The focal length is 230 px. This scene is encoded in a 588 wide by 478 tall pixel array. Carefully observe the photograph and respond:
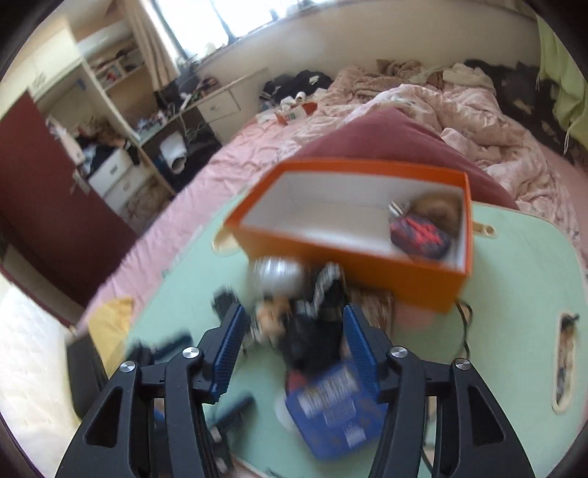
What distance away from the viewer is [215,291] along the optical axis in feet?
0.882

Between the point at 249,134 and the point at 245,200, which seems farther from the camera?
the point at 249,134

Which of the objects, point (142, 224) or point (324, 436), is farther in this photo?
point (142, 224)

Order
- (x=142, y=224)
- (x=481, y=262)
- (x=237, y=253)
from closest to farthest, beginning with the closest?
1. (x=481, y=262)
2. (x=237, y=253)
3. (x=142, y=224)

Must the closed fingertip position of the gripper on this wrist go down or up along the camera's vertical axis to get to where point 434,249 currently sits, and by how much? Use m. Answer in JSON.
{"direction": "up", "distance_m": 0.037}

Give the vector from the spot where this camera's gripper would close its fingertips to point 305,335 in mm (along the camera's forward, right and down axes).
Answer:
(27, 7, 26)

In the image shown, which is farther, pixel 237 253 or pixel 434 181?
pixel 237 253

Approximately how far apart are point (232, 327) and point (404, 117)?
43.0 cm

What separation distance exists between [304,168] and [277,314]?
0.623 ft

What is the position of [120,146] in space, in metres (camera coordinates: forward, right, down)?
(1.262, -1.387, -0.826)

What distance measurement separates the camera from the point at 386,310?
0.544 ft

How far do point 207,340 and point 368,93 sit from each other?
1.054 meters

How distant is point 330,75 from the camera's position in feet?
3.510

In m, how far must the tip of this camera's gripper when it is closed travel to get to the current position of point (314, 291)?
0.045

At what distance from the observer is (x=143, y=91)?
140.2 cm

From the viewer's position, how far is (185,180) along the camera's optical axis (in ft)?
5.064

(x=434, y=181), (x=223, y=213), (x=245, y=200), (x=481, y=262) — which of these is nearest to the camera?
(x=481, y=262)

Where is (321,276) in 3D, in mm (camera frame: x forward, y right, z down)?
(164, 20, 20)

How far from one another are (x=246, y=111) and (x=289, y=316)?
142.7 cm

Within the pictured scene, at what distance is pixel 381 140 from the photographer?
11.64 inches

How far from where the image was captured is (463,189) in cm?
18.3

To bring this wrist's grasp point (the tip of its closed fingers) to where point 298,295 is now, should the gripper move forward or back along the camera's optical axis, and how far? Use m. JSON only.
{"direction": "forward", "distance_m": 0.058}

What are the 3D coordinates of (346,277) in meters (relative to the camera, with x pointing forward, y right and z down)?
(0.191, 0.045, 0.024)

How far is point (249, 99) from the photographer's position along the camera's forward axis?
120.4cm

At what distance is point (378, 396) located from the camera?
0.202 feet

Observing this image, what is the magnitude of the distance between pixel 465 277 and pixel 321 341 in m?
0.112

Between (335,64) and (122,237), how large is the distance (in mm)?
1818
